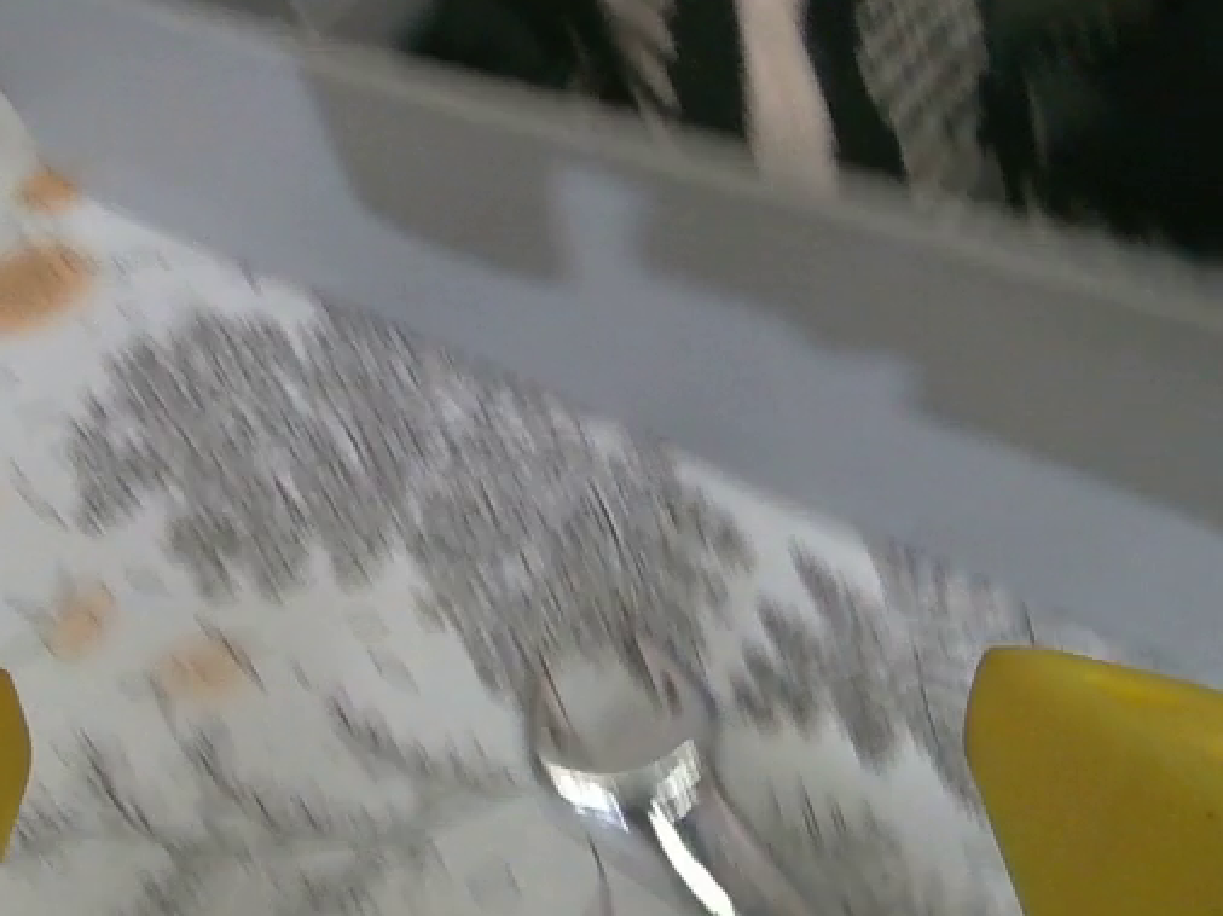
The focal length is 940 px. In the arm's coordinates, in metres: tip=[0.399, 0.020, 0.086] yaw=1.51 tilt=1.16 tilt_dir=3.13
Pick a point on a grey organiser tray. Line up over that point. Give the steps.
Grey organiser tray: pixel (658, 264)
Spot straight below the gripper: (540, 858)
Error right in the image ≈ 0.025 m
Error up in the image ≈ 0.065 m
Image right, in the arm's axes = (cos(yaw), sin(yaw)) = (cos(1.51), sin(1.51)) = (0.061, 0.998)
Image up, in the arm's axes = (-sin(yaw), cos(yaw)) = (-0.998, 0.061)
Move = error right × image right + error up × image up = 0.025 × (0.061, 0.998) + 0.065 × (-0.998, 0.061) = (-0.063, 0.029) m
Target = tip + move = (0.399, 0.020) + (-0.063, 0.029) = (0.336, 0.049) m
Distance to move = √((-0.063)² + 0.029²) = 0.069 m
Lined up before the move (within 0.02 m)? 0.069 ≥ 0.02, so no
